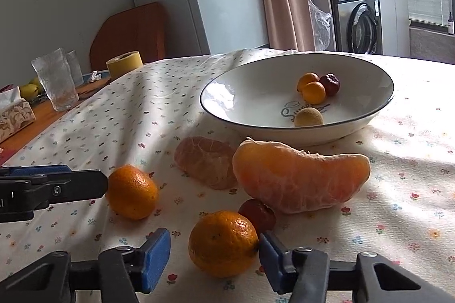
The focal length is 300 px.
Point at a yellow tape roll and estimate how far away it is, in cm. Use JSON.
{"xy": [121, 65], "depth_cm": 61.1}
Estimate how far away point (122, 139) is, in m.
0.361
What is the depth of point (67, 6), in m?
1.145
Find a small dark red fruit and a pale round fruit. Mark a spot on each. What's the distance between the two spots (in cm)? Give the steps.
Small dark red fruit: at (261, 216), depth ≈ 18.5 cm
Pale round fruit: at (308, 117), depth ≈ 25.5 cm
Offset across the image ≈ 9.2 cm
Depth offset = 25.5 − 18.5 = 7.0 cm
Straight-line distance = √(offset across the image² + depth offset²) = √(9.2² + 7.0²) = 11.6 cm
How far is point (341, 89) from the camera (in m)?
0.320
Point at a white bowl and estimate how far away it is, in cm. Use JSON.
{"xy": [257, 99], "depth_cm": 35.3}
